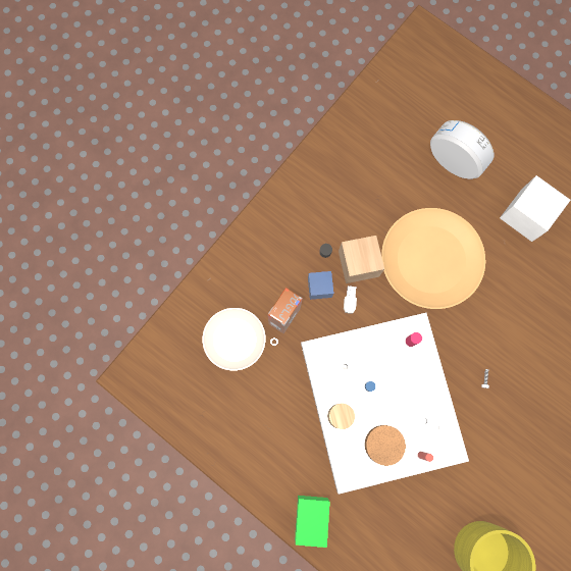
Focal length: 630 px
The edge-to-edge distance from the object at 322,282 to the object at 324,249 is 2.7 centimetres.
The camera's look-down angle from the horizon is 78°.
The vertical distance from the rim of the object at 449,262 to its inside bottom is 1.1 centimetres.
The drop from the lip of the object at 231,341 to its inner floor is 1.2 centimetres.
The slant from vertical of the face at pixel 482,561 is 90°.
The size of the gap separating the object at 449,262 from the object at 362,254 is 0.5 centimetres.
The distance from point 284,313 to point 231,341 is 11.2 centimetres.
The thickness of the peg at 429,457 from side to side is 1.0 centimetres.
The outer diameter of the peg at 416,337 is 1.5 centimetres.
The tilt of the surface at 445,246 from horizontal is 0°.
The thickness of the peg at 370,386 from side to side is 1.3 centimetres.
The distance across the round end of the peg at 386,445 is 5.0 centimetres.
